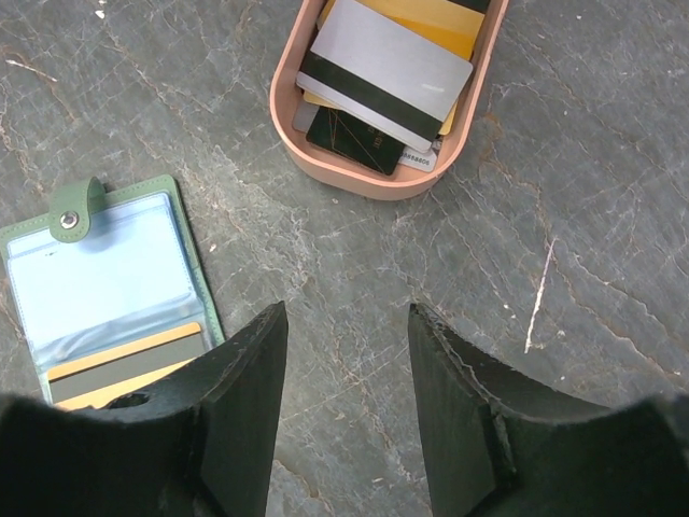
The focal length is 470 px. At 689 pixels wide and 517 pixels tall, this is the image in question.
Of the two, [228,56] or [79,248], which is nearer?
[79,248]

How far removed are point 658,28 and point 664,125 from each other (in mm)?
62

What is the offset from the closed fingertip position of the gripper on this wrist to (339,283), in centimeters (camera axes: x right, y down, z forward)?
(-0.3, -0.3, 11.5)

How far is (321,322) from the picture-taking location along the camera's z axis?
0.262 meters

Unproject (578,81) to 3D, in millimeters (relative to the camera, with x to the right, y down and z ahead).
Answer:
(142, -107, 278)

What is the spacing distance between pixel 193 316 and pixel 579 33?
0.285 metres

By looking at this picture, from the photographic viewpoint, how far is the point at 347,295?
0.866 feet

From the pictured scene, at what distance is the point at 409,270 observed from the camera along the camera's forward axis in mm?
265

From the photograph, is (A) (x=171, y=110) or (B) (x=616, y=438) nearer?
(B) (x=616, y=438)

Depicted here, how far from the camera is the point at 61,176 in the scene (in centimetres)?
27.4

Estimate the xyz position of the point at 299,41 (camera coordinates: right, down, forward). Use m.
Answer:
(-0.024, -0.116, 0.249)

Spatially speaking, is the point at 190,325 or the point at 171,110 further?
the point at 171,110

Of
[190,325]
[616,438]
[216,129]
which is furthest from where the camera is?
[216,129]

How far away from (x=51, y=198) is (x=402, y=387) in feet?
0.752

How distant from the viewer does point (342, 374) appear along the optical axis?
0.259 meters

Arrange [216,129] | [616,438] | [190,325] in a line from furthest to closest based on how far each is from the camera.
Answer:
[216,129] > [190,325] > [616,438]

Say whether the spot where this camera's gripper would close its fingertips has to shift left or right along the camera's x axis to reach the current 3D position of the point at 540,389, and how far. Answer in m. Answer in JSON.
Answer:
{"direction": "right", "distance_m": 0.034}

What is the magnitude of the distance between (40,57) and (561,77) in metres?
0.316

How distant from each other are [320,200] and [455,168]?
8.2 cm

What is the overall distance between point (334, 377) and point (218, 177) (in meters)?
0.133

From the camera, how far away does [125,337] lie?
25.3 cm

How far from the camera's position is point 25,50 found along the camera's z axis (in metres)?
0.283

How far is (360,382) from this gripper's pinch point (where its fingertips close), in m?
0.121

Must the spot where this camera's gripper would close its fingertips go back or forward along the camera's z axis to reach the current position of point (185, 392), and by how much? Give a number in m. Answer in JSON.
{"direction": "back", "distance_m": 0.071}

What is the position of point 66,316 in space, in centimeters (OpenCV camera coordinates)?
(-15.2, 3.2, 25.5)

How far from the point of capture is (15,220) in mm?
271

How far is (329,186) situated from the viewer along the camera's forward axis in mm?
271
